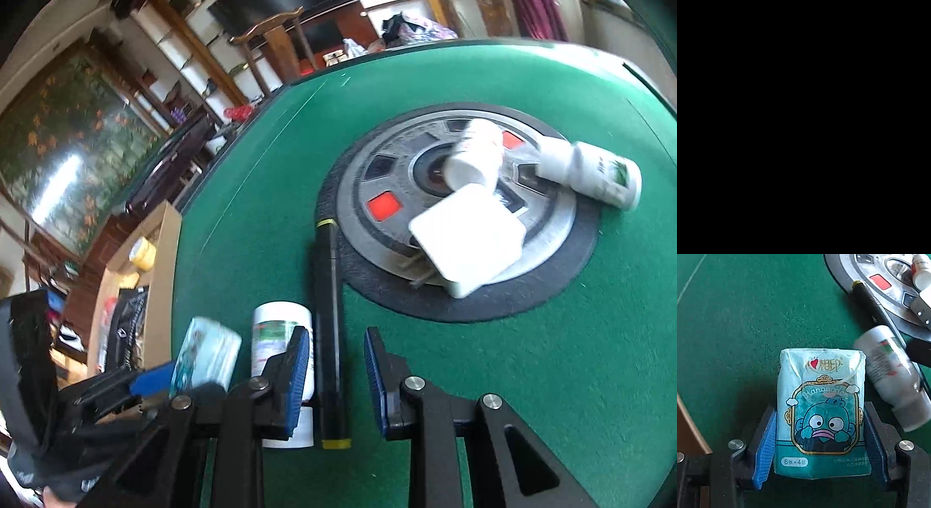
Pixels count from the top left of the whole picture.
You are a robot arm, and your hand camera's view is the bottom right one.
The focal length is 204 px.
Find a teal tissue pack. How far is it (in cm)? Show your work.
Location: (822, 410)
Endpoints: (776, 413), (863, 413)
Size in the image = 863 - 776 = 87 px
Actual size ~ 4.5 cm
Depth = focal length * actual size / size in the image = 204 * 4.5 / 87 = 10.6 cm
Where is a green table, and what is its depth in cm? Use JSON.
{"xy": [743, 281], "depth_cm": 18.4}
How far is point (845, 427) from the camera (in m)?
0.100
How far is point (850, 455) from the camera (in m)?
0.095
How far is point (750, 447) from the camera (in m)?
0.074
